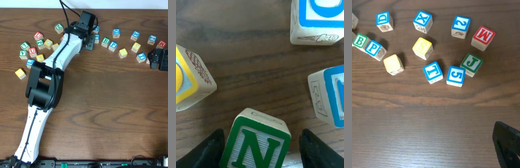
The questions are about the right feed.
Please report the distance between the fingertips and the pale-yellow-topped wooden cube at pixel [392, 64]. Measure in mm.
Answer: 233mm in a straight line.
